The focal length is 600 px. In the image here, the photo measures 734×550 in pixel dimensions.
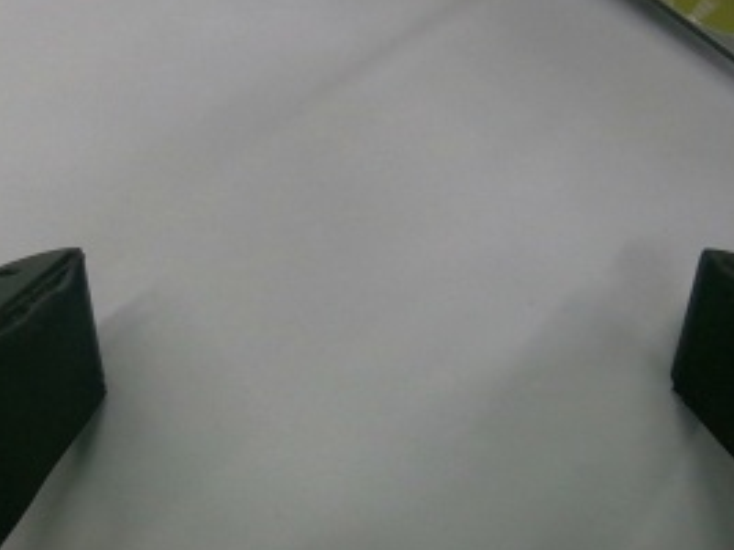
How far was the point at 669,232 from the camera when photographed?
0.362 ft

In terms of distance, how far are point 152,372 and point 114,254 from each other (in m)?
0.023

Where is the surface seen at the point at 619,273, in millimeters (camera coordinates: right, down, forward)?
(45, 0, 107)

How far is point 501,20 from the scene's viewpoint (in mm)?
130

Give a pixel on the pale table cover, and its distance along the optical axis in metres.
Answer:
(317, 158), 0.114 metres

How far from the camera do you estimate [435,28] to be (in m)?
0.128

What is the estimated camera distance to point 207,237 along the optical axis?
0.351 feet

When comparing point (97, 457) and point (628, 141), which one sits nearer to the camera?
point (97, 457)

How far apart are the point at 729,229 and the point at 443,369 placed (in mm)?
60

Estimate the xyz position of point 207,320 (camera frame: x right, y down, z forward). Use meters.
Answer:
(-0.027, 0.008, 0.101)

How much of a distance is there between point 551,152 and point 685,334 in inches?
1.75

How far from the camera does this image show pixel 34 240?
106 millimetres

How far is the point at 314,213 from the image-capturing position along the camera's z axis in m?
0.110

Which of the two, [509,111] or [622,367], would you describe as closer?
[622,367]

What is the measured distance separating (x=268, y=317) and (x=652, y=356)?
6.5 centimetres

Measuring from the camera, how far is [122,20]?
0.127 meters

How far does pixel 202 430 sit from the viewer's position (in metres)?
0.094
